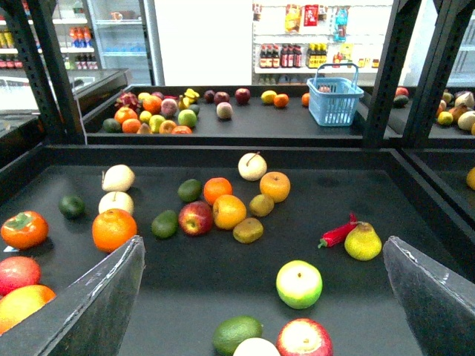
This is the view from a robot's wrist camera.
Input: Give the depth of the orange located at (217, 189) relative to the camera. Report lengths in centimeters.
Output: That's 78.1 cm.
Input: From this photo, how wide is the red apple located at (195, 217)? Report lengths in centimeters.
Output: I'd say 7.9 cm.
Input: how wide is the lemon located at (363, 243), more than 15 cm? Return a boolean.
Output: False
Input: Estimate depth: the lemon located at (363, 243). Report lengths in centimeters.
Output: Roughly 61.4 cm from the viewpoint.
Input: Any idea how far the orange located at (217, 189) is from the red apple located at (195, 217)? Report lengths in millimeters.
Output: Looks like 126 mm.
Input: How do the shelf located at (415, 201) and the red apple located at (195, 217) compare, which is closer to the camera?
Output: It looks like the red apple is nearer.
